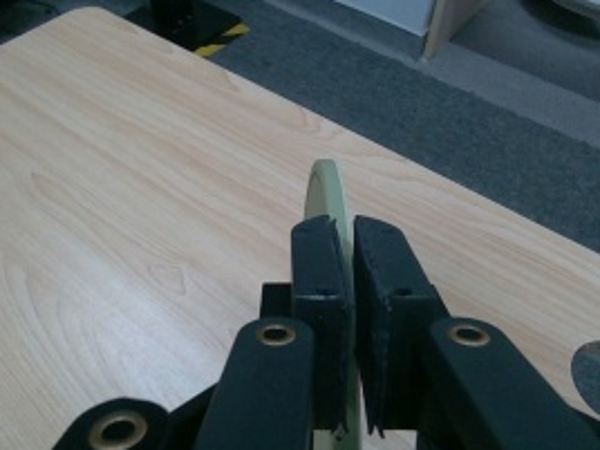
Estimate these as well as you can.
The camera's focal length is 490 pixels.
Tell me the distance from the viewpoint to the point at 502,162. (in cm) Depth: 120.6 centimetres.
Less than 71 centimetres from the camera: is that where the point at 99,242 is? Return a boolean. true
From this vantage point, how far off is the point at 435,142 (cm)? 124.1 centimetres from the camera.
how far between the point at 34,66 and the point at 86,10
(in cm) Roughly 9.7 centimetres.
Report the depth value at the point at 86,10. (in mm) Looks like 486 millimetres.
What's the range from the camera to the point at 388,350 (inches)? 3.0 inches.
